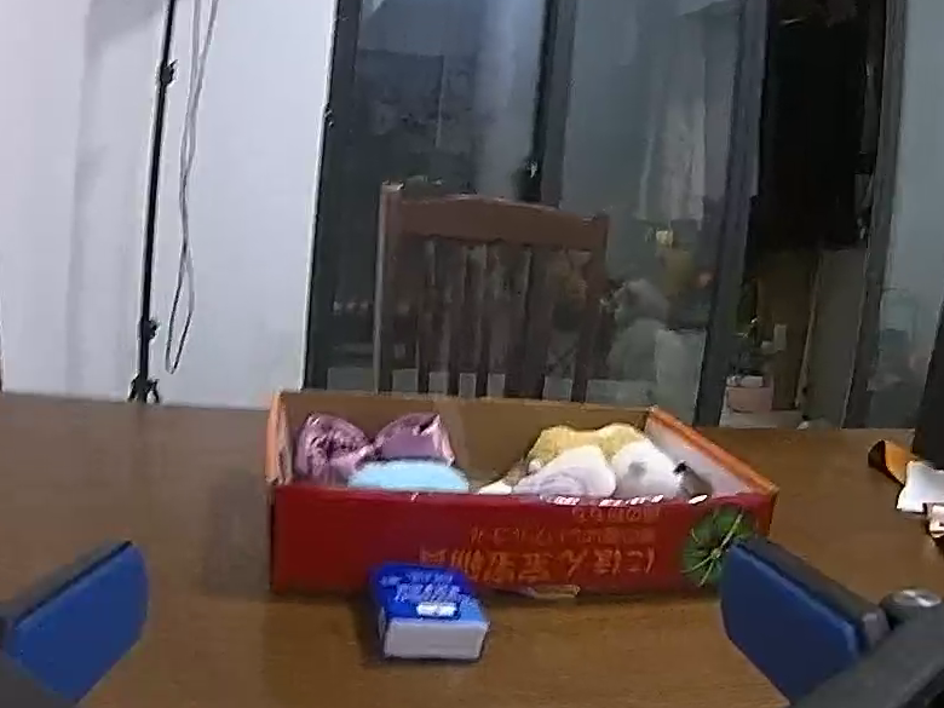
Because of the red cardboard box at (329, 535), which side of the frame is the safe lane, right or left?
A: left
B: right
B
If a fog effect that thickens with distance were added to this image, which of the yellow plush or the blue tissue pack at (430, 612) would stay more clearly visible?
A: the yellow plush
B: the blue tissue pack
B
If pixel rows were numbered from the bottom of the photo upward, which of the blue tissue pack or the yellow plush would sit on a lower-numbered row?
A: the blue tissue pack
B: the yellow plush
A
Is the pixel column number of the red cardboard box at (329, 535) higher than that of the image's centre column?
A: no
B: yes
A
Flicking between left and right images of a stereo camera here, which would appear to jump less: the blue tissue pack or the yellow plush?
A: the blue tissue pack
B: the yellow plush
B
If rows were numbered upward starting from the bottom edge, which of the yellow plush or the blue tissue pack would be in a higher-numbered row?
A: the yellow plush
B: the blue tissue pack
A
